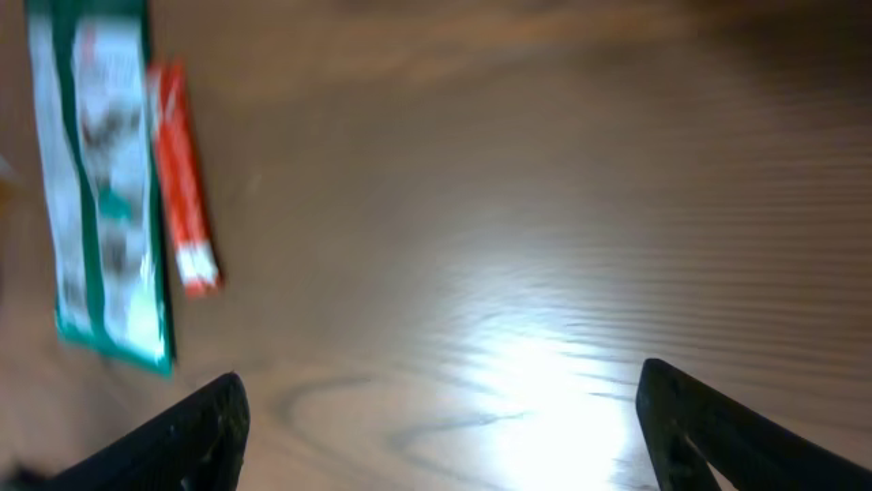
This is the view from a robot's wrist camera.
Question: Determine the vertical component, in the gripper camera image, of the slim red stick packet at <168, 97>'s offset from the gripper's pointing line. Use mm. Answer in JSON. Use signs: + is up.
Answer: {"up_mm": 38}

Question: how much do we shift the wrist sideways to center the fingers on the slim red stick packet
Use mm. Answer in JSON. Use signs: + is right.
Answer: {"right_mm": -179}

Question: need to line the fingers up with the package at <86, 33>, which way, left or right? Answer in JSON.
Answer: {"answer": "left"}

Question: After a 100 mm push forward along its pointing axis, is the end effector still shy of the package at <86, 33>? Answer in JSON.
Answer: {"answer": true}

